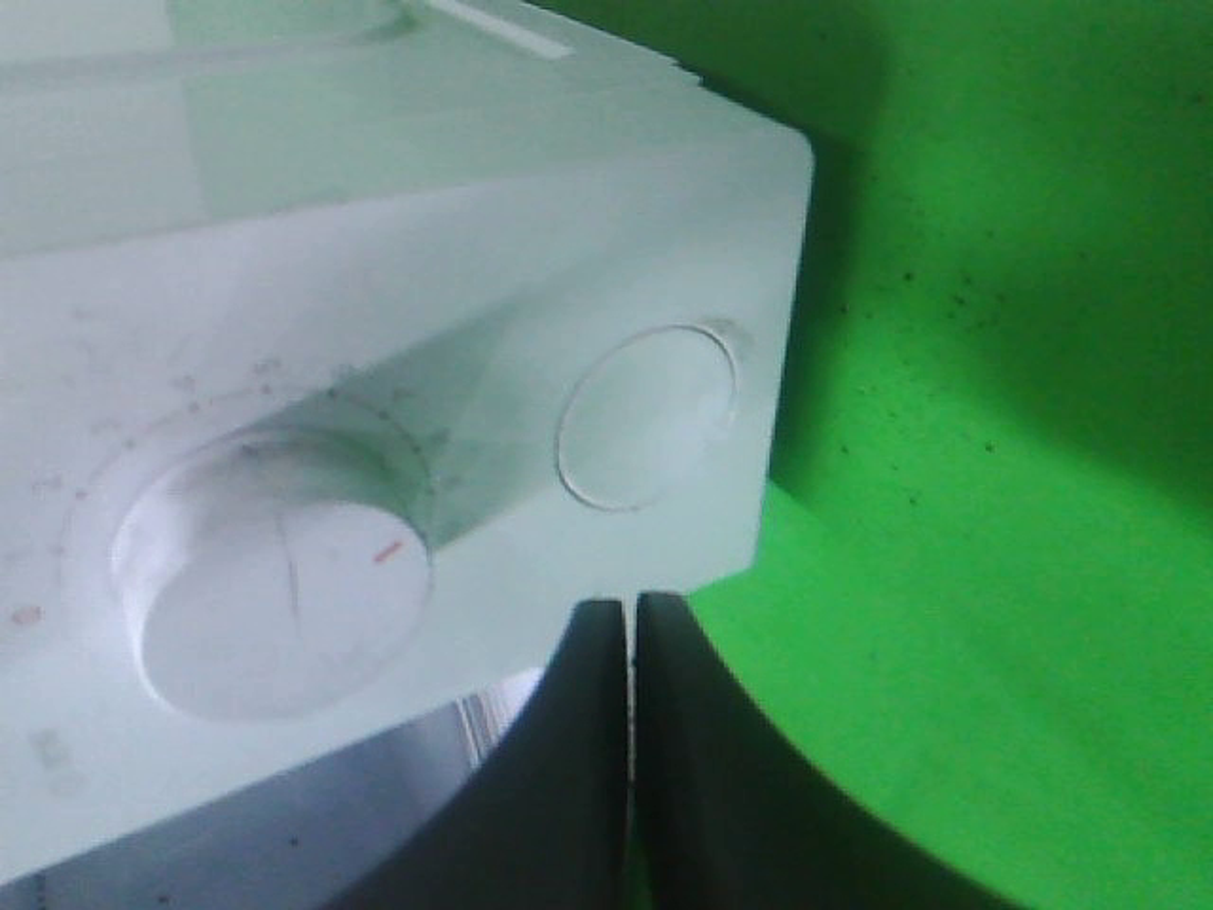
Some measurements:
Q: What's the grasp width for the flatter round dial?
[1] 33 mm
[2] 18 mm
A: [1] 33 mm
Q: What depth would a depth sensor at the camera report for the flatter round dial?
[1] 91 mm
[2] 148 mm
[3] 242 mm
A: [2] 148 mm
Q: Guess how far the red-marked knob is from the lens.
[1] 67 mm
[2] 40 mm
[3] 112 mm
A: [3] 112 mm
